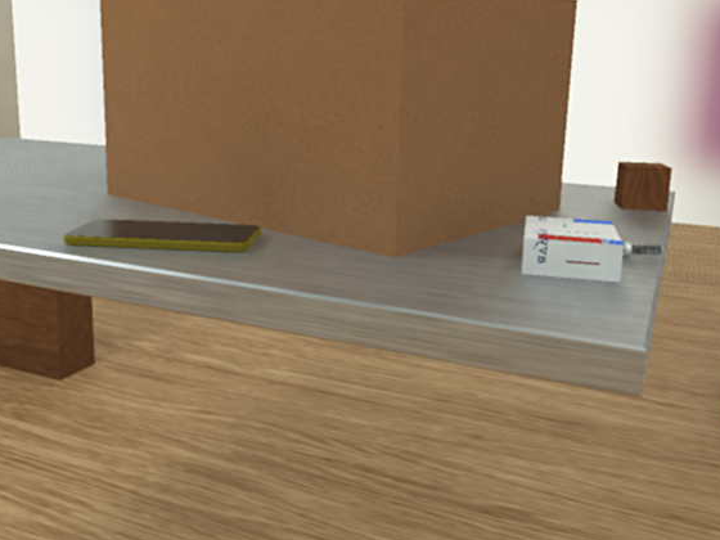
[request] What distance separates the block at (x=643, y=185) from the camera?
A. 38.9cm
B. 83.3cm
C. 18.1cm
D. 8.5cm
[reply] B
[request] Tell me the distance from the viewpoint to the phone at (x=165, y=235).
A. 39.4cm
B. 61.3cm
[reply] B
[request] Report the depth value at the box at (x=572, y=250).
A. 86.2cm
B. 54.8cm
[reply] B
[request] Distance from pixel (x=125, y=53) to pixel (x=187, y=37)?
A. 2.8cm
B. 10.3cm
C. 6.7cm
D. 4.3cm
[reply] B
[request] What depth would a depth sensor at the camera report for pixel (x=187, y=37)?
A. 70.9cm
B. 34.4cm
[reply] A
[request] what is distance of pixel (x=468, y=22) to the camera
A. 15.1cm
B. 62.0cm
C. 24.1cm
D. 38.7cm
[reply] B
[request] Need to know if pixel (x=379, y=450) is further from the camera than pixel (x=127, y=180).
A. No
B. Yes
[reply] B
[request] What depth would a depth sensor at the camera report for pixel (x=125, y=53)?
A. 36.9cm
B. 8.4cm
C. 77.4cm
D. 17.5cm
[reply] C
